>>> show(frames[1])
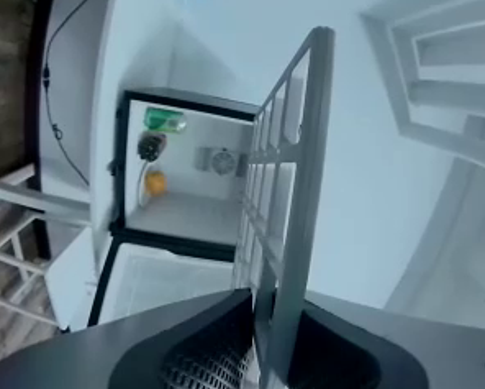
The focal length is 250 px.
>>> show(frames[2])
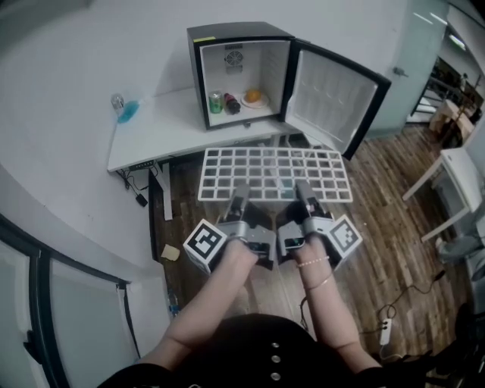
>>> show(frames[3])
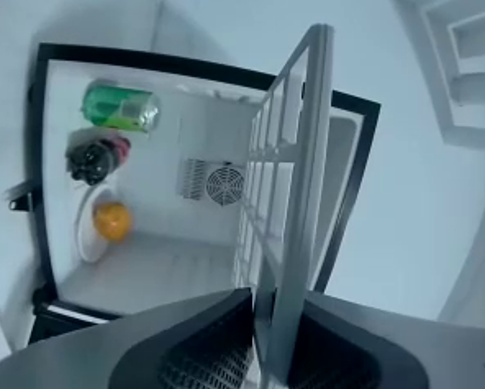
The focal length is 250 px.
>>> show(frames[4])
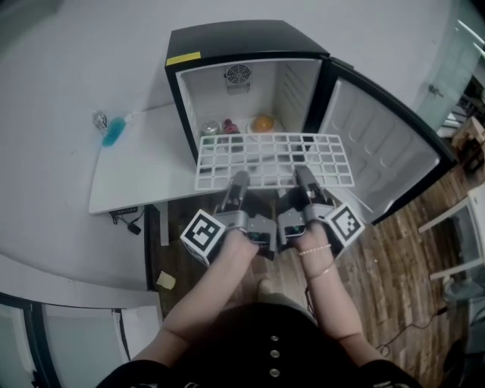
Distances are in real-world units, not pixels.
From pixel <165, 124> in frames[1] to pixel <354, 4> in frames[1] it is 98 cm.
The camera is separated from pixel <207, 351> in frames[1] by 8 cm.
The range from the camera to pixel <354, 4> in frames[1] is 84 cm.
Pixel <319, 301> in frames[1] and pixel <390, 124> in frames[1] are 130 cm apart.
